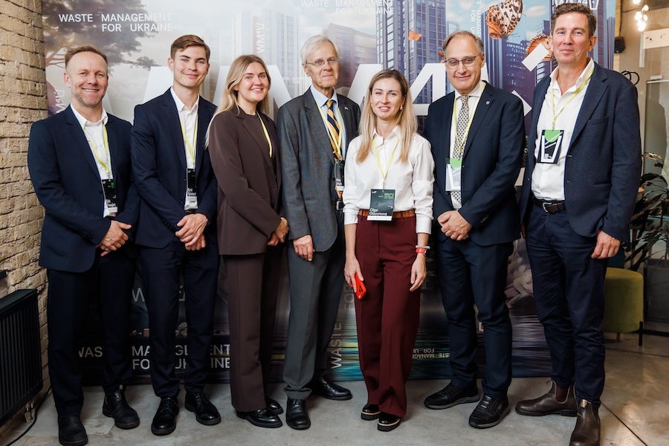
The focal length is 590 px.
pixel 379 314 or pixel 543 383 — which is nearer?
pixel 379 314

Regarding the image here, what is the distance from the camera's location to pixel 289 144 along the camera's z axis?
10.6 feet

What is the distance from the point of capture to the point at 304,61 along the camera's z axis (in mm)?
3371

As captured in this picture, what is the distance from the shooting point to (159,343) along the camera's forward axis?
3.30 m

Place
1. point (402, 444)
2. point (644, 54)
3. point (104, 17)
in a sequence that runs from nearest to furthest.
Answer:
point (402, 444), point (104, 17), point (644, 54)

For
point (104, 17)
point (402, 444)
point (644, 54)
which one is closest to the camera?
point (402, 444)

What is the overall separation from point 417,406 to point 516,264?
1214 millimetres

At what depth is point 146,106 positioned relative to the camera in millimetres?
3281

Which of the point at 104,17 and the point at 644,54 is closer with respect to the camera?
the point at 104,17

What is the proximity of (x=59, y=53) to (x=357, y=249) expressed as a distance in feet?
7.30

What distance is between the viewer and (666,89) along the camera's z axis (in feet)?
20.6

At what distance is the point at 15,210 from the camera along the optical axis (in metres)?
3.41

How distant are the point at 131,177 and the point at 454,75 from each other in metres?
1.88

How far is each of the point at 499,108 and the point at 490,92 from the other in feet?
0.37

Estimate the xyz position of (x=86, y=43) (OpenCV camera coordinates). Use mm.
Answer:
(-1534, -1111, 3678)

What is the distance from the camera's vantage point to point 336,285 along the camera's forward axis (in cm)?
351

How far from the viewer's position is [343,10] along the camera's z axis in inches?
149

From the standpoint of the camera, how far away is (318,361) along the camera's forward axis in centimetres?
360

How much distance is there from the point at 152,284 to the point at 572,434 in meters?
2.36

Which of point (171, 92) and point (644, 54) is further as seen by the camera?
point (644, 54)

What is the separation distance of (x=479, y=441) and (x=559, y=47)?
6.75 feet

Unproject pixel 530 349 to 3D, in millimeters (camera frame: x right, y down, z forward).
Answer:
(1323, 856, 4016)

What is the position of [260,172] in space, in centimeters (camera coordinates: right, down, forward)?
(-40, -27, 318)
